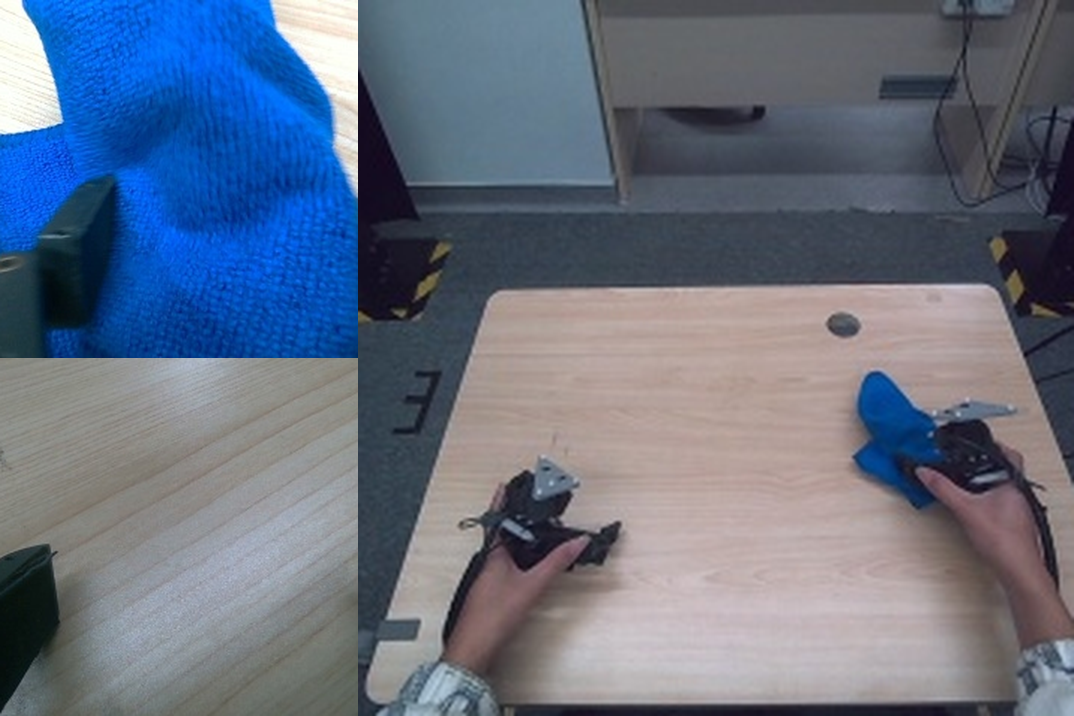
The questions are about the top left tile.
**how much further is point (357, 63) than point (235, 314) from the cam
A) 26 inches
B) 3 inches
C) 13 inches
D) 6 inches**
B) 3 inches

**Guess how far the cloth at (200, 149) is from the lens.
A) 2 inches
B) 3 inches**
B) 3 inches

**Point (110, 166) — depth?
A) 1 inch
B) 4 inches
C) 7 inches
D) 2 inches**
B) 4 inches

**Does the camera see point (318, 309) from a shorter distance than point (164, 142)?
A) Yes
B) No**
A) Yes

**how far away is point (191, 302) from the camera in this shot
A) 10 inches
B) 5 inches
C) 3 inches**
C) 3 inches

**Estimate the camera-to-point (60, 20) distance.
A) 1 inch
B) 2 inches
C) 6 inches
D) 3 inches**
D) 3 inches

